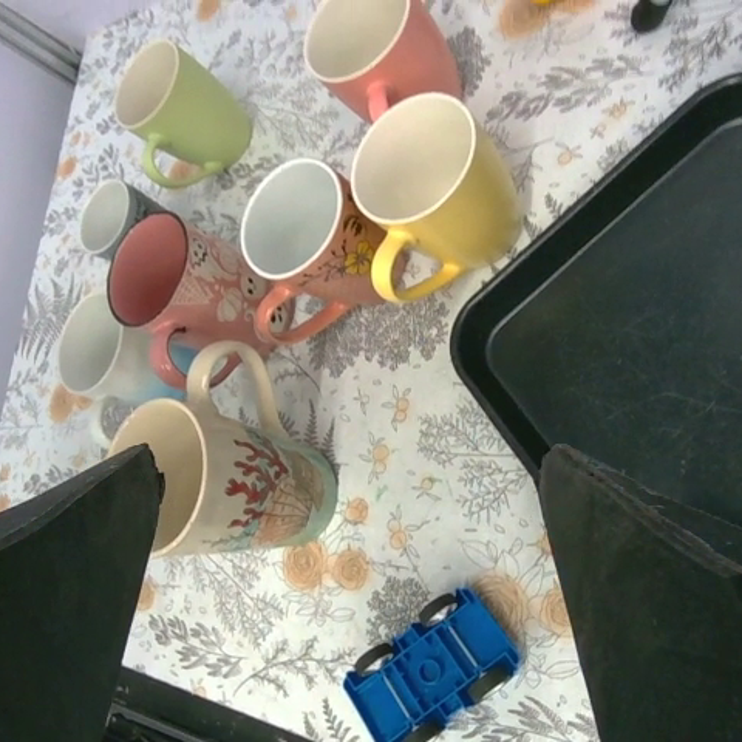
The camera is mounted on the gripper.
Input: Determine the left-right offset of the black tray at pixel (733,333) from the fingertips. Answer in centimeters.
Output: Right: 20.7 centimeters.
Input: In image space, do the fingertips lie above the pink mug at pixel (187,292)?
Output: No.
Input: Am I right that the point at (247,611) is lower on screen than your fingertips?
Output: Yes.
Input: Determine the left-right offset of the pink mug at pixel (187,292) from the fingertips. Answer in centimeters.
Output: Left: 11.0 centimeters.
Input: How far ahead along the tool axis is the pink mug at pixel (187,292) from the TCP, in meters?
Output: 0.252 meters.
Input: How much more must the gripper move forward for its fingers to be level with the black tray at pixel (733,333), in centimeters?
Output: 16.7 centimeters.
